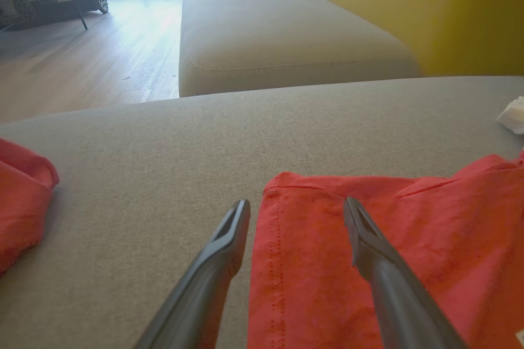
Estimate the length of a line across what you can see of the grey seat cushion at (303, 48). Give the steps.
Physical span ≈ 56.1 cm
Endpoints: (180, 48), (407, 48)
Span in the image = 407 - 180 = 227 px
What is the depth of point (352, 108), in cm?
27.3
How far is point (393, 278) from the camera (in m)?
0.065
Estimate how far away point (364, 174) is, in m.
0.192
